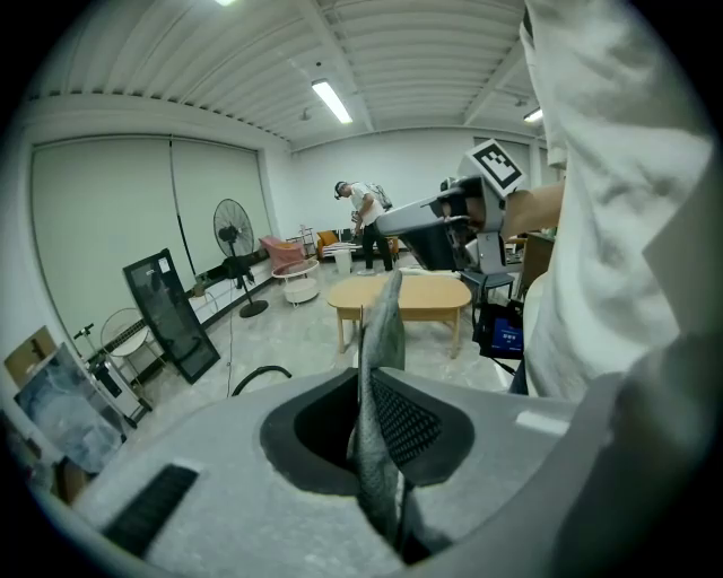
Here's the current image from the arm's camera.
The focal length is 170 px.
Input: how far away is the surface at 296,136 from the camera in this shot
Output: About 2.94 m
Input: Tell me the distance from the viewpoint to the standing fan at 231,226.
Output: About 1.70 m
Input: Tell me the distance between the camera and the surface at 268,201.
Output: About 3.00 m
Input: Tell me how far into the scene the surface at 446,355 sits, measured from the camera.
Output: About 1.14 m
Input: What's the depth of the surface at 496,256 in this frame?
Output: About 0.17 m
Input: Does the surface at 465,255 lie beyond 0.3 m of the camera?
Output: No
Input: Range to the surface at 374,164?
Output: About 3.21 m
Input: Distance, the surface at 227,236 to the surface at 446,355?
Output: About 2.55 m
